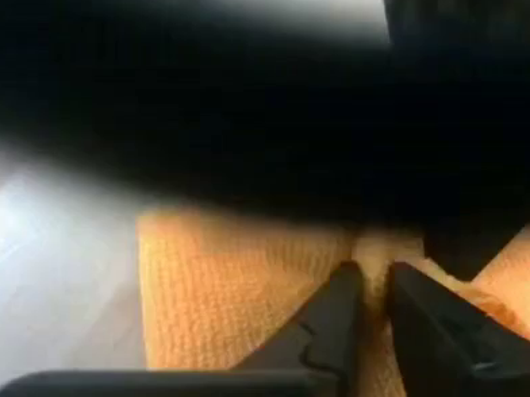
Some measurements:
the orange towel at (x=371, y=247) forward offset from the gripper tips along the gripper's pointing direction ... 0.5 inches
